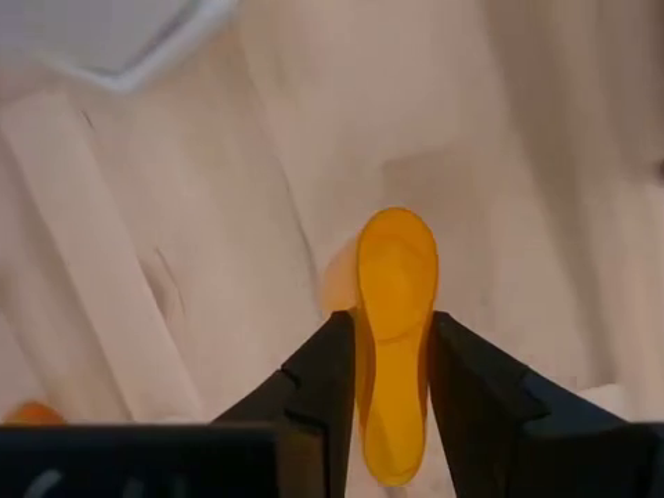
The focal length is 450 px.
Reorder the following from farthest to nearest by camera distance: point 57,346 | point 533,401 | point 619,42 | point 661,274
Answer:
point 57,346 > point 661,274 > point 619,42 > point 533,401

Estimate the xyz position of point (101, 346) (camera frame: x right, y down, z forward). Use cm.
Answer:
(-13.3, 5.7, 26.4)

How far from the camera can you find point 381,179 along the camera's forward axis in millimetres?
226

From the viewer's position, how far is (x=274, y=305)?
0.25 meters

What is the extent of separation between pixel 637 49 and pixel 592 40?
21 millimetres

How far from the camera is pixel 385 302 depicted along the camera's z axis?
10.2 cm

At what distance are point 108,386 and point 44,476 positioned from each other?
26.6 centimetres

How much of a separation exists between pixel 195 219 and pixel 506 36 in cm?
17.7

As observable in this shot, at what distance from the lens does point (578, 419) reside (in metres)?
0.06

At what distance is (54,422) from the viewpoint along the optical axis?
279 millimetres

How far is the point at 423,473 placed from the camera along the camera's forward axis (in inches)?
10.49

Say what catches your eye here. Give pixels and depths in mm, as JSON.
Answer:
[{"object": "translucent orange medicine bottle", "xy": [397, 325], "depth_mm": 101}]

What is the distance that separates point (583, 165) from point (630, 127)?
2.7 centimetres

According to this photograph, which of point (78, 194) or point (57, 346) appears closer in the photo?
point (78, 194)

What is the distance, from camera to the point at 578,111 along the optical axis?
0.21 metres

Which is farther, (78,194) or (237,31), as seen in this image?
(78,194)

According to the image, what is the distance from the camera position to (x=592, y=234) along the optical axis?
0.732 ft

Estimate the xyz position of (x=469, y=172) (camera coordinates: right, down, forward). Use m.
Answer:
(0.069, -0.038, 0.221)
